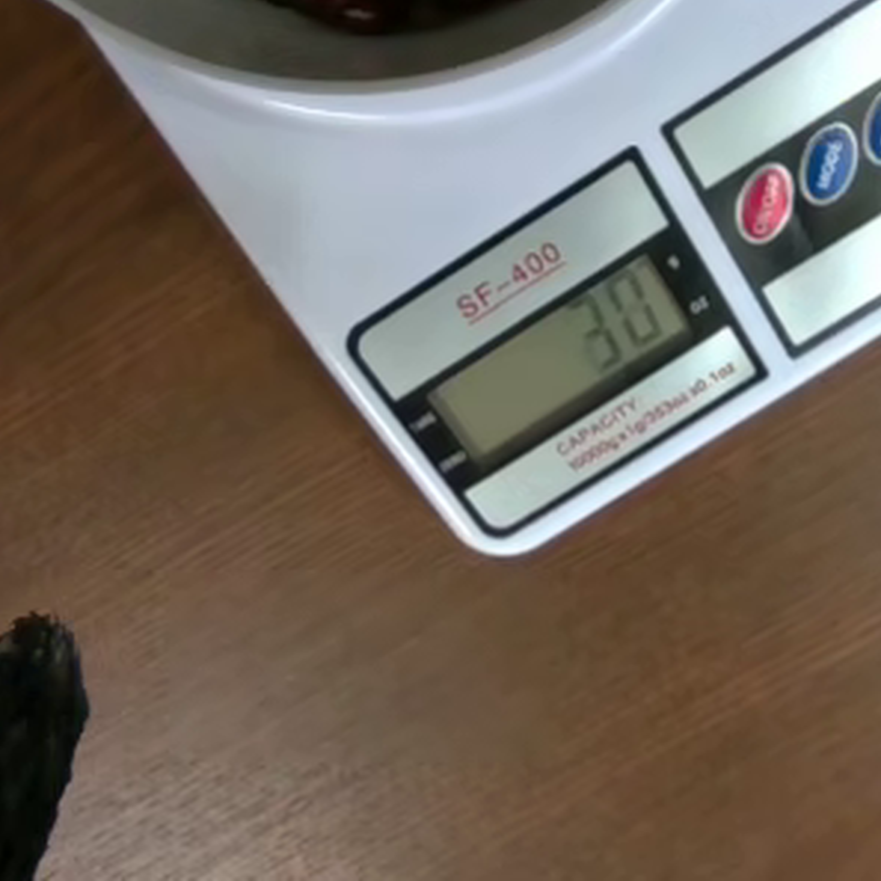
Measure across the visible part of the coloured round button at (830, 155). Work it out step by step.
Real span ≈ 1.5 cm
Edges: (830, 126), (830, 203)
Span in pixels = 203 − 126 = 77 px
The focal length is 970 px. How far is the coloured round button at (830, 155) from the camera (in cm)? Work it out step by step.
Distance from the camera = focal length × real span ÷ span in pixels = 970 × 1.5 ÷ 77 = 18.9 cm
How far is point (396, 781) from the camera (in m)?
0.234
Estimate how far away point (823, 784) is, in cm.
23.8
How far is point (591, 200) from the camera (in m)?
0.186
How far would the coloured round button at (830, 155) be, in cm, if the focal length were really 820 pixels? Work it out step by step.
Distance from the camera = focal length × real span ÷ span in pixels = 820 × 1.5 ÷ 77 = 16.0 cm
